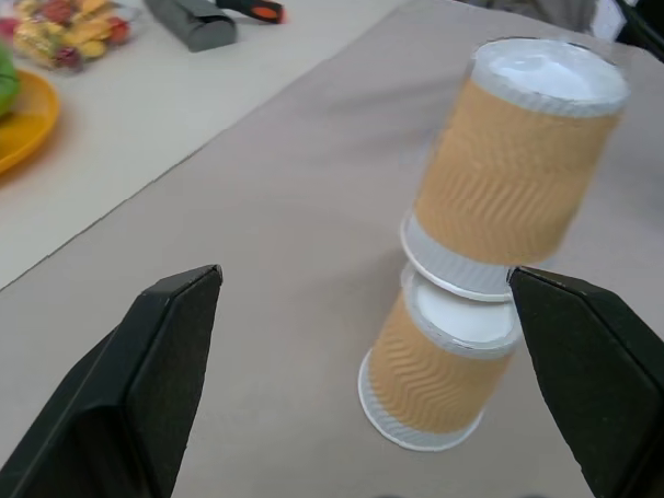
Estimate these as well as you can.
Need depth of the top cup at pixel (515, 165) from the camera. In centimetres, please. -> Around 13.7 cm.
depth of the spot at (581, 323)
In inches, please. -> Around 3.0 in.
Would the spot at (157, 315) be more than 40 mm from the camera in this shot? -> Yes.
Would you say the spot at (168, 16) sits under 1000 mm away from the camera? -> Yes.
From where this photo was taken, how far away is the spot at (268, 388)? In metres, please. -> Around 0.241 m.
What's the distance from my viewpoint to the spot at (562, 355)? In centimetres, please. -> Around 8.2 cm.
